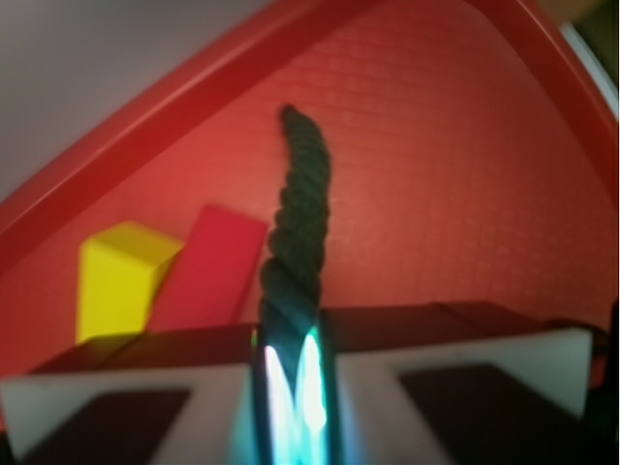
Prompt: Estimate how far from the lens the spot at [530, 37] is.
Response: 131 millimeters from the camera.

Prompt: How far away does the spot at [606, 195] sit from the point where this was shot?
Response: That's 141 millimeters.

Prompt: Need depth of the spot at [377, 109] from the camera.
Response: The spot at [377, 109] sits about 143 millimeters away.

